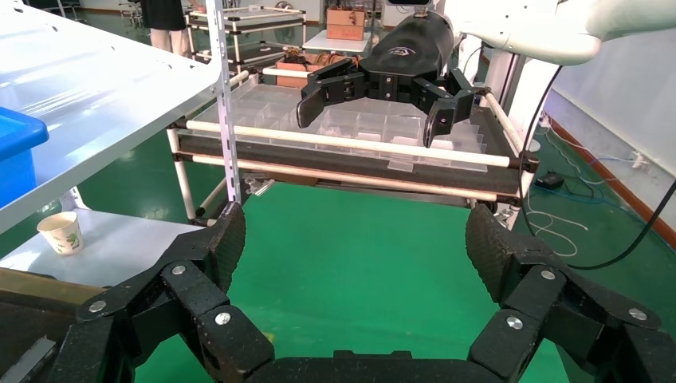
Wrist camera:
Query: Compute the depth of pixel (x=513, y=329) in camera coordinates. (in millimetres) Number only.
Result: 85
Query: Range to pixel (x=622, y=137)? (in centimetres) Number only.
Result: 234.6
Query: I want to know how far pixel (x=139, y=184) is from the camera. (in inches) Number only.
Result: 84.9
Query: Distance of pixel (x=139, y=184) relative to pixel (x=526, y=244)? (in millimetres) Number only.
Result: 2422
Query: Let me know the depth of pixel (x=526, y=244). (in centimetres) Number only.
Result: 12.5
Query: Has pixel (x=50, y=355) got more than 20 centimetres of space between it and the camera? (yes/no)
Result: Yes.
